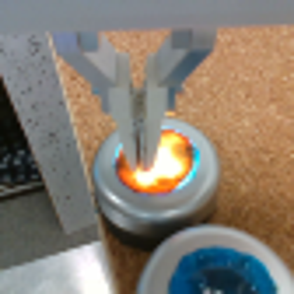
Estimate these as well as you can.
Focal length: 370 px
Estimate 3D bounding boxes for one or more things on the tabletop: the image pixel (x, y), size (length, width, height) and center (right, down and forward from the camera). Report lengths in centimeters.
1. silver metal tin: [124, 208]; [6.5, 5.7, 3.9]; [0.6, 2.3, 20.0] cm

